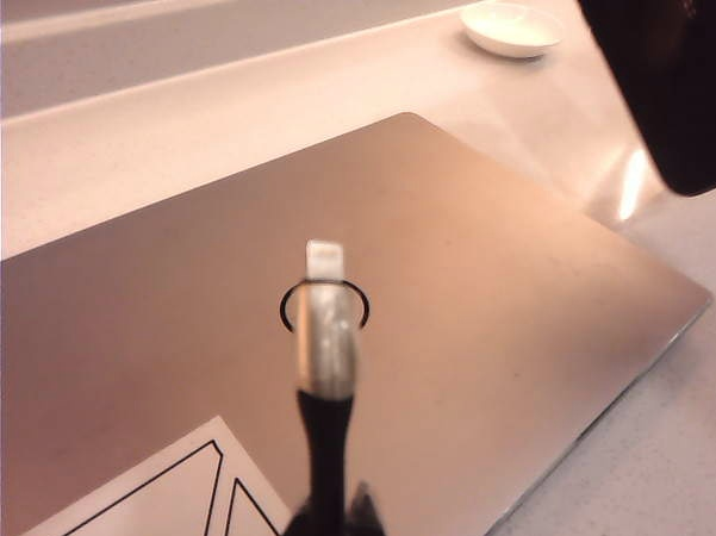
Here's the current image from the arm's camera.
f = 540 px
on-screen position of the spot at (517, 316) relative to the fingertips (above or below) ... above
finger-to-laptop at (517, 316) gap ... 0.174 metres
